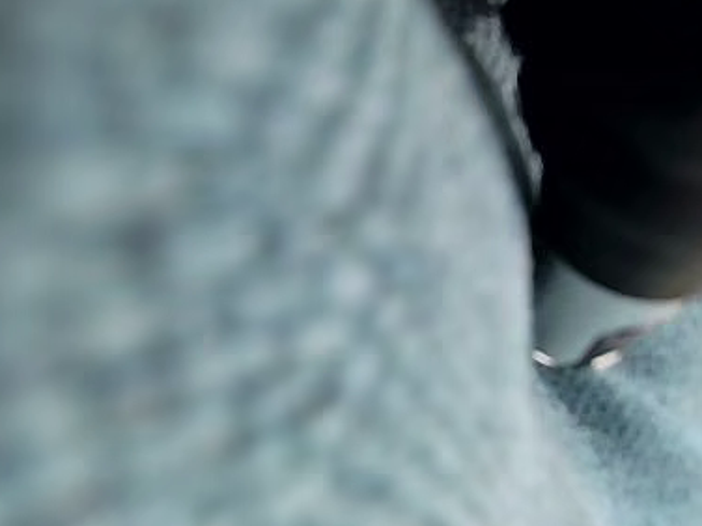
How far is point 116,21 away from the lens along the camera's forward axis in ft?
0.13

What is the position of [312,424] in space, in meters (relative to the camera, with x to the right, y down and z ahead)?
(-0.003, 0.012, 0.044)

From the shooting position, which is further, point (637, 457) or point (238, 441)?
point (637, 457)

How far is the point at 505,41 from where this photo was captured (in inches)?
2.76

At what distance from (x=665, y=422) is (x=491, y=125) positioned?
6.5cm

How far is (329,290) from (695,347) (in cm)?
8.0

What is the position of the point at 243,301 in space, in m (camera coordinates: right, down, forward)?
(-0.007, 0.003, 0.043)

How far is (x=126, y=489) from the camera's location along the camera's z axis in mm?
41

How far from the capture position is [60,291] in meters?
0.04

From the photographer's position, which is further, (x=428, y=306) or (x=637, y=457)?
(x=637, y=457)

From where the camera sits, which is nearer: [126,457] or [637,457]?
[126,457]

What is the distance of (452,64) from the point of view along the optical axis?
5.1cm

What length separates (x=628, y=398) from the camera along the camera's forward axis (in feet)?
0.29

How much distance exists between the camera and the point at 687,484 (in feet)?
0.29

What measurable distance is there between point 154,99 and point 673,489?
9.3cm

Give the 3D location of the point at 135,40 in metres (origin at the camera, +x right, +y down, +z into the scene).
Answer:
(-0.014, -0.015, 0.041)

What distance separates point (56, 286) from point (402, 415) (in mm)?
26

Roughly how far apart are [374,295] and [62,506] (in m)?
0.02

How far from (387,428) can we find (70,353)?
0.073 feet

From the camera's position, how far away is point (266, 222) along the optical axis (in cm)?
4.3

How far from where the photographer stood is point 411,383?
4.8cm
